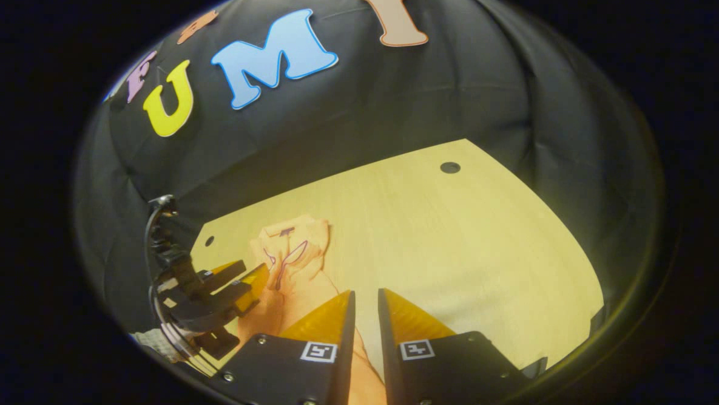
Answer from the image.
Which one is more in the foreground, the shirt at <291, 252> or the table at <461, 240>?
That would be the table.
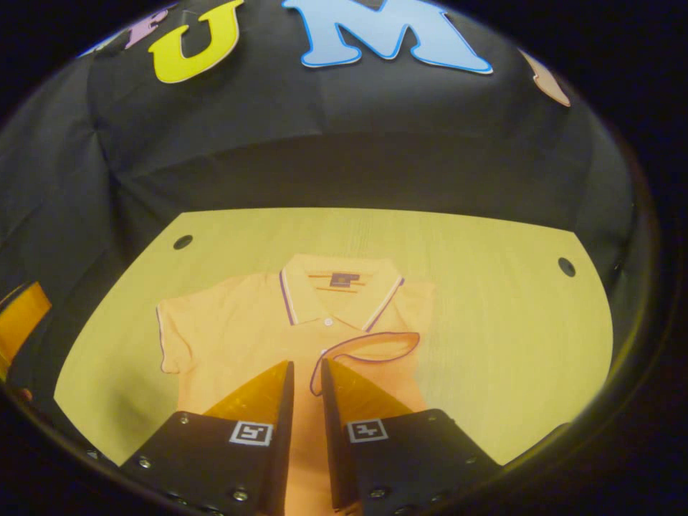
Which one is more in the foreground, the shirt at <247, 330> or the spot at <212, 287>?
That would be the shirt at <247, 330>.
